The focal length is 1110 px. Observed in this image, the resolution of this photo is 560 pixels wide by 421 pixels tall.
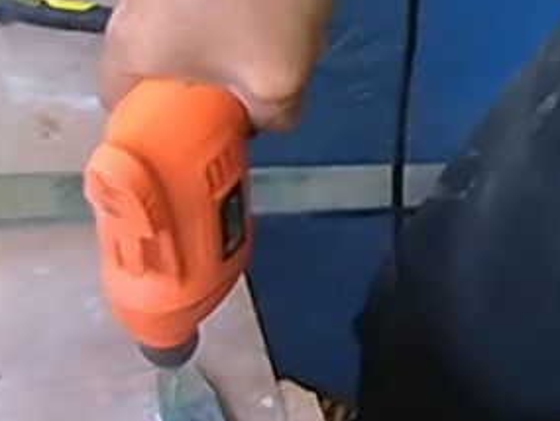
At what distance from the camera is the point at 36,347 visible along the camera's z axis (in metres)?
0.67

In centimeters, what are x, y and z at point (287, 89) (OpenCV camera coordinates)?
(0.3, -4.7, 43.3)

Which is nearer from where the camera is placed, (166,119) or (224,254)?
(166,119)

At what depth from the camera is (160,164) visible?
0.44m

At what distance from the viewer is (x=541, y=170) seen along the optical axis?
639mm

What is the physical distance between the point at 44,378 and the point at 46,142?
0.599 ft

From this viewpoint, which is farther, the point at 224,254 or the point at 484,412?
the point at 484,412

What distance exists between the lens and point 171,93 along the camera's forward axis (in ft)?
1.46

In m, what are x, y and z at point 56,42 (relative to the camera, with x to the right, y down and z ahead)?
(-0.167, -0.126, 0.817)

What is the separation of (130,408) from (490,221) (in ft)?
0.84

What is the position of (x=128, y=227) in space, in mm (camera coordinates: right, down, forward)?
(-62, 7, 451)

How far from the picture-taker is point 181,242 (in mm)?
477

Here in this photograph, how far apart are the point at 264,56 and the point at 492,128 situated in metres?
0.32

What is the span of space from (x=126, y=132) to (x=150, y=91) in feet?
0.07

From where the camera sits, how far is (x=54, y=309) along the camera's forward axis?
0.69 m

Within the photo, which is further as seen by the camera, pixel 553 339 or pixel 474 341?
pixel 474 341

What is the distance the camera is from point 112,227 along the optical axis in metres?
0.46

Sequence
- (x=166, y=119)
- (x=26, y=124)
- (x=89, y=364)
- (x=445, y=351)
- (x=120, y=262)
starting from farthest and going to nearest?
(x=445, y=351), (x=26, y=124), (x=89, y=364), (x=120, y=262), (x=166, y=119)

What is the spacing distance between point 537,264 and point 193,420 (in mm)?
224

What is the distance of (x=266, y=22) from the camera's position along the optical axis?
416 mm

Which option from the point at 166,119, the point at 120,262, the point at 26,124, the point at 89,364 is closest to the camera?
the point at 166,119

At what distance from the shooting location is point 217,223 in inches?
18.89

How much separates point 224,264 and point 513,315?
270 mm
